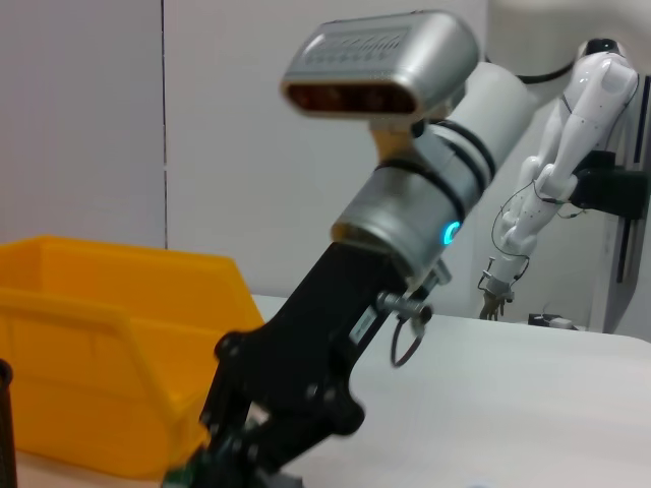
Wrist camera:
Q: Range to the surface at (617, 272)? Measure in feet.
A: 6.4
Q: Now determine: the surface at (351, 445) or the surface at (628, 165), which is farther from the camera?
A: surface at (628, 165)
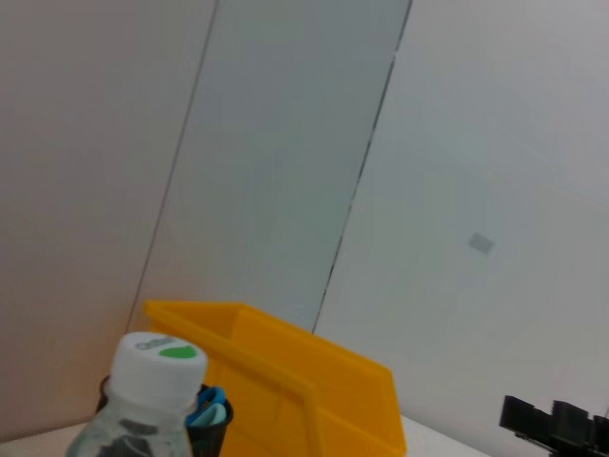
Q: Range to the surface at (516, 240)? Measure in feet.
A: 2.6
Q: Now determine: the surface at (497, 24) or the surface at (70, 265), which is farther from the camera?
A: surface at (497, 24)
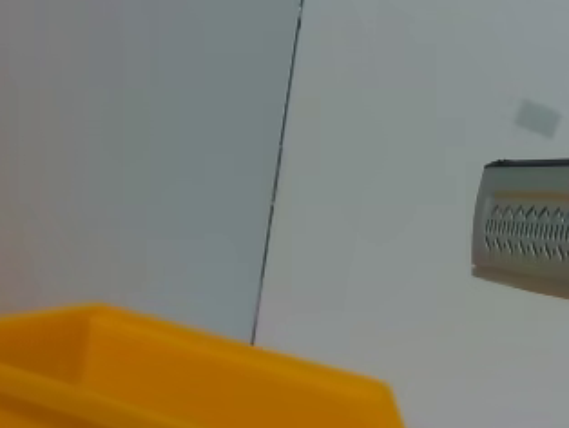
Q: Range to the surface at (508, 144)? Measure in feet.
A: 2.7
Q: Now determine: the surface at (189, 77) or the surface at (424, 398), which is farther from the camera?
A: surface at (424, 398)
